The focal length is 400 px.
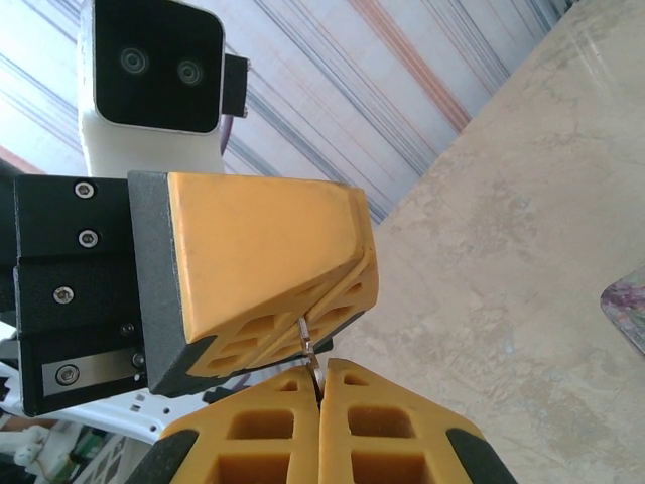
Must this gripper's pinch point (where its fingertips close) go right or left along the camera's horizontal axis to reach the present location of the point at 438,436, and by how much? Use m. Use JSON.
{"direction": "right", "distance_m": 0.018}

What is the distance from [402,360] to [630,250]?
9.65 inches

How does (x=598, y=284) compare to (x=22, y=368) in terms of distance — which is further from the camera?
(x=598, y=284)

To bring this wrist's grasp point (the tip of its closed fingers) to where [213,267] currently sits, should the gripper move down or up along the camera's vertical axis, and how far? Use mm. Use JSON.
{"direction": "up", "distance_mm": 29}

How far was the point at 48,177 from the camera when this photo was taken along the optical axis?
0.11 meters

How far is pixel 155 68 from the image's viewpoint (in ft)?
0.43

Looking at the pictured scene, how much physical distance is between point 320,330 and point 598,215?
0.39 m

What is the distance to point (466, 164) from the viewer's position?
0.59 meters

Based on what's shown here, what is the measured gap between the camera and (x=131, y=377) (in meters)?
0.12

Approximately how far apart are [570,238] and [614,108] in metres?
0.18

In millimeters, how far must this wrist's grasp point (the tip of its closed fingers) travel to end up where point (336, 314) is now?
17

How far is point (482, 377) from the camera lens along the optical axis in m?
0.37

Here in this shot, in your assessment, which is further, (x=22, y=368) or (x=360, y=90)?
(x=360, y=90)

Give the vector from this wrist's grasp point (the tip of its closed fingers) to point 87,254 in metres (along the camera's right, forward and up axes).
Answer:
(-0.068, 0.020, 0.030)

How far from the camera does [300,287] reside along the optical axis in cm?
7.4

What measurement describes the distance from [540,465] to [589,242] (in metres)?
0.20

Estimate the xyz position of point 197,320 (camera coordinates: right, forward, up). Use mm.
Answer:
(-23, 74, -15)

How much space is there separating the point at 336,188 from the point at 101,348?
94 millimetres

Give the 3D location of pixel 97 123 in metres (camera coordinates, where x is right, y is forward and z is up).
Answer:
(-0.073, 0.128, 0.038)

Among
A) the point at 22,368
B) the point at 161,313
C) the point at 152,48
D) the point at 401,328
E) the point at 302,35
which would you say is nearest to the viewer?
the point at 161,313

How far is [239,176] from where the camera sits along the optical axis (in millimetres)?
76

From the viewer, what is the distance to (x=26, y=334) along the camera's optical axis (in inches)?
4.17

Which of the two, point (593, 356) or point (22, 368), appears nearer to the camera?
point (22, 368)

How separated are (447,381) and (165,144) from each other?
0.36 metres

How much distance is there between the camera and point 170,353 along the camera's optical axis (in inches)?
3.31

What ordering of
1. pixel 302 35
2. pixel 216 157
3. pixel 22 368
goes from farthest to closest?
1. pixel 302 35
2. pixel 216 157
3. pixel 22 368

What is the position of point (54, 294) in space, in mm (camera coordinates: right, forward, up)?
(-75, 111, -16)
